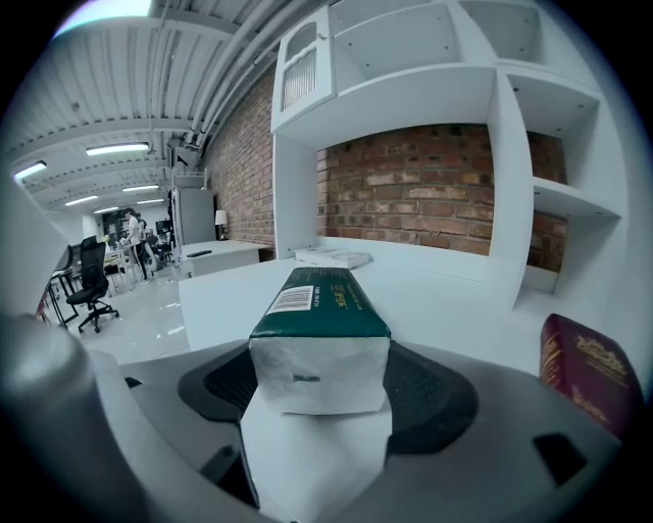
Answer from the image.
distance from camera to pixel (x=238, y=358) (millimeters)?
61 mm
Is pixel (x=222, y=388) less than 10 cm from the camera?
Yes
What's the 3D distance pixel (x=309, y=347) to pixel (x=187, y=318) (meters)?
0.279 m
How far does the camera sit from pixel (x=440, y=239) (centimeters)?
47.4 cm
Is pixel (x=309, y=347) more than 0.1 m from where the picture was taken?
No
